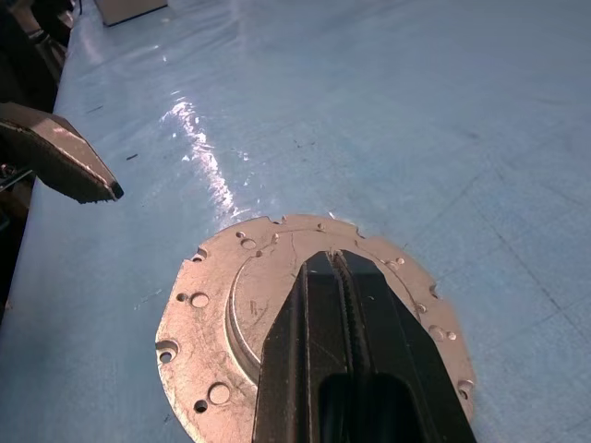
> For the lid at pixel [216, 305] and the point at [557, 206], which is farther from the camera?
That's the point at [557, 206].
> how far apart the lid at pixel [216, 305] and the point at [557, 206]
About 17.8 cm.
> Depth estimate for the point at [534, 285], please.
Around 15.8 cm.
> What's the distance from my viewpoint to the point at [188, 181]?
It's roughly 25.4 cm from the lens.
> The point at [534, 285] from the point at [113, 146], distance?
Looks like 31.9 cm.
> I'd like to know which is nearer the camera: the point at [113, 146] or the point at [359, 344].
the point at [359, 344]
> Which is further into the scene, the point at [548, 367] or the point at [260, 39]?
I think the point at [260, 39].
